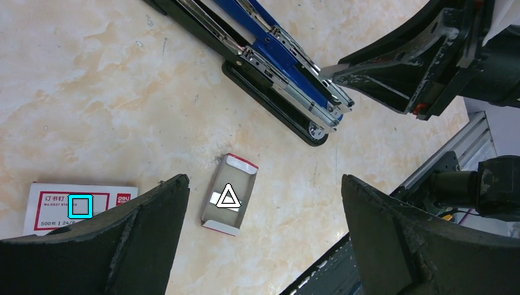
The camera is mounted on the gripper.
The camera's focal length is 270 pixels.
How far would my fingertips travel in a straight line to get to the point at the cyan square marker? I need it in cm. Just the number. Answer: 14.5
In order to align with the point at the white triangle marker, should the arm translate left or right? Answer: left
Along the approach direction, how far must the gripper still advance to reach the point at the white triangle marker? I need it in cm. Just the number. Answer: 5.4
